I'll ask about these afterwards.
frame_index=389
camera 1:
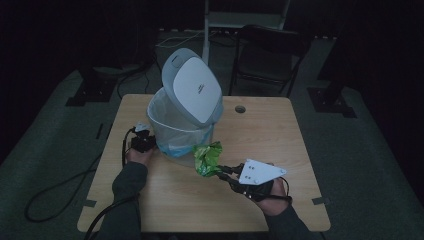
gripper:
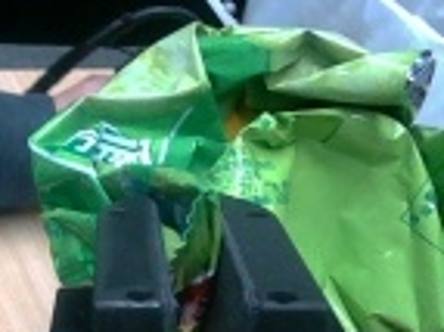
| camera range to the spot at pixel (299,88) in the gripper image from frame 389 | 5 inches |
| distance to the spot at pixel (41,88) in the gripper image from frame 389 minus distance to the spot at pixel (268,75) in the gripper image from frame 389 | 12 inches |
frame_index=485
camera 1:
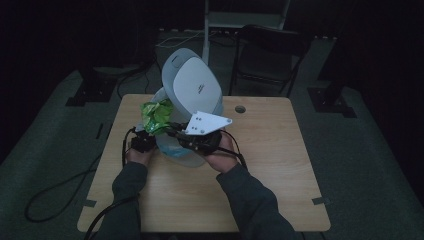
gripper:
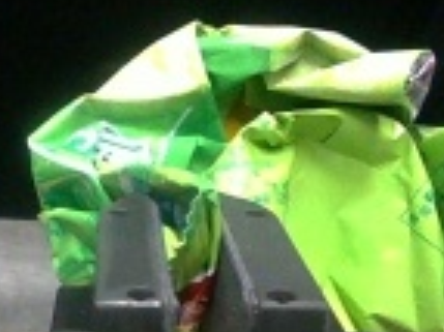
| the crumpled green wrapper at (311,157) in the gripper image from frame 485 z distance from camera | 5 inches |
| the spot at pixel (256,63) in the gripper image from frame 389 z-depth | 5 inches |
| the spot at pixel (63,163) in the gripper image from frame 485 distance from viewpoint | 5 inches |
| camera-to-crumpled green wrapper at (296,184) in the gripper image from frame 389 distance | 5 inches |
